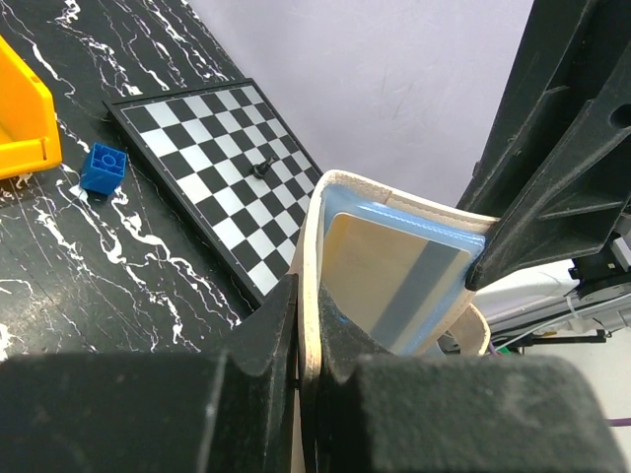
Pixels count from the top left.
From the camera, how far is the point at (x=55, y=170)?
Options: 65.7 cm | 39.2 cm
39.2 cm
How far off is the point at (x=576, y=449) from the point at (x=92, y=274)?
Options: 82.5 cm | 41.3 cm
41.3 cm
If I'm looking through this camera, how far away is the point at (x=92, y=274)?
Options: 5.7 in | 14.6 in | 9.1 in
14.6 in
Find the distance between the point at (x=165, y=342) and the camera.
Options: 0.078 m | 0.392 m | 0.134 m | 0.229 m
0.392 m
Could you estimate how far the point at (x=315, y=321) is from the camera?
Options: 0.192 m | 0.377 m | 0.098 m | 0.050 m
0.098 m
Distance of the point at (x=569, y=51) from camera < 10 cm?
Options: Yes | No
No
